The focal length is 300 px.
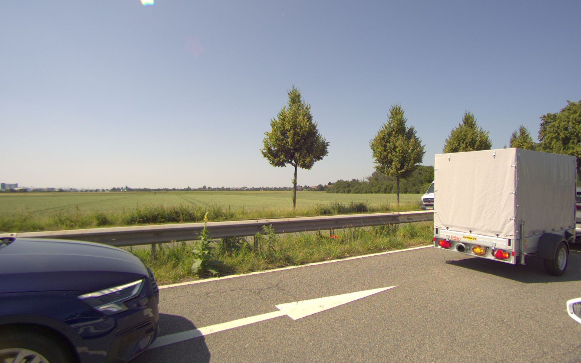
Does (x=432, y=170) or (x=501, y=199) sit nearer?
(x=501, y=199)

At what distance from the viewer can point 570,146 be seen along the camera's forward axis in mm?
51623

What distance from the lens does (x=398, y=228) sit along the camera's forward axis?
9.07m

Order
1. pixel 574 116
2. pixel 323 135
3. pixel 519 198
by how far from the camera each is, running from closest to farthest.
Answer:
pixel 519 198 → pixel 323 135 → pixel 574 116

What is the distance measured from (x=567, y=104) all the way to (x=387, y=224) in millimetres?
66062

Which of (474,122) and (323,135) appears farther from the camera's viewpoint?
(474,122)

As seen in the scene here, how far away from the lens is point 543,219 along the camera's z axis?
5.25 metres

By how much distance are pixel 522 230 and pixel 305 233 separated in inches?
171

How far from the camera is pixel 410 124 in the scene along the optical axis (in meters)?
30.5

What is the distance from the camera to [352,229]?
8.19m

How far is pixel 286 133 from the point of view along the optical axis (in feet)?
76.0

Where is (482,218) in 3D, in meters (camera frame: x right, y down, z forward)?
(3.20, 0.56, 5.02)

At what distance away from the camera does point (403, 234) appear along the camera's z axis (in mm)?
7551

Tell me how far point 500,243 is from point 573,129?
6564 cm

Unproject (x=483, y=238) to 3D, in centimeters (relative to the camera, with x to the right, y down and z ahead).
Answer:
(321, 89, 501)

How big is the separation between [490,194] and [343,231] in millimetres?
3330

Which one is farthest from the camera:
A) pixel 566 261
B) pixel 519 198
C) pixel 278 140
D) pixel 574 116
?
pixel 574 116

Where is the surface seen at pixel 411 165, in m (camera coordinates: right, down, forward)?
(12.07, -1.72, 30.21)

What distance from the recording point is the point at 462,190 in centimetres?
530

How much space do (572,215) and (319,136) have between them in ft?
64.5

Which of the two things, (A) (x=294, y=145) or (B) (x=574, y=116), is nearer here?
(A) (x=294, y=145)

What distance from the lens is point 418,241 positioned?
7.61m

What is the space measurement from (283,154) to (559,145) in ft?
185
